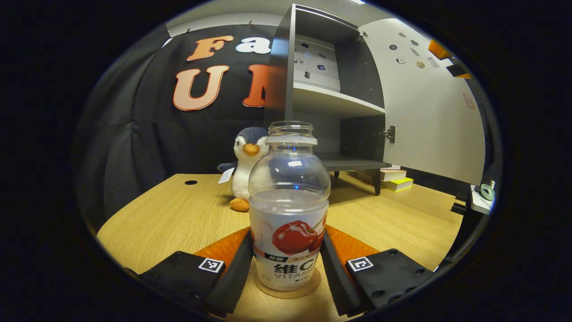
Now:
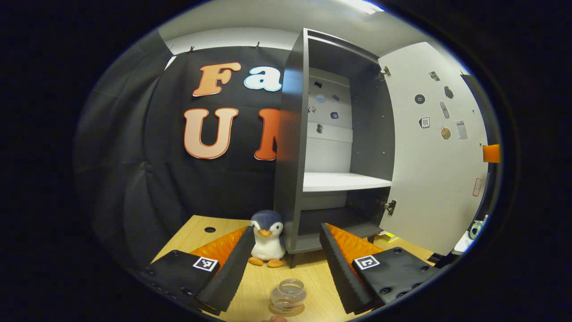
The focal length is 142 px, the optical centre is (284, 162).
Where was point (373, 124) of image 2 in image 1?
[358, 71]
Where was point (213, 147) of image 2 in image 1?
[201, 98]
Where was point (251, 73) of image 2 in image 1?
[242, 42]
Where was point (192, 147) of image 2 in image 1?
[180, 101]
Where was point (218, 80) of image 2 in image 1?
[211, 48]
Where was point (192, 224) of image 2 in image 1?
[172, 180]
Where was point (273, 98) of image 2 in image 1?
[263, 58]
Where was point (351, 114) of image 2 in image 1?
[336, 68]
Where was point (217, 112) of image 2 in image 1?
[208, 69]
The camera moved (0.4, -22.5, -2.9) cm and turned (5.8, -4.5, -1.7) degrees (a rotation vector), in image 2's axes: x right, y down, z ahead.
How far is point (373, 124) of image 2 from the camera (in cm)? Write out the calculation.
In image 1: (358, 71)
Lens distortion: too large to triangulate
Estimated depth ≈ 50.0 cm
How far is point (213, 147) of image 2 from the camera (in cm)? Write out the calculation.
In image 1: (201, 98)
Lens distortion: too large to triangulate
Estimated depth ≈ 66.2 cm
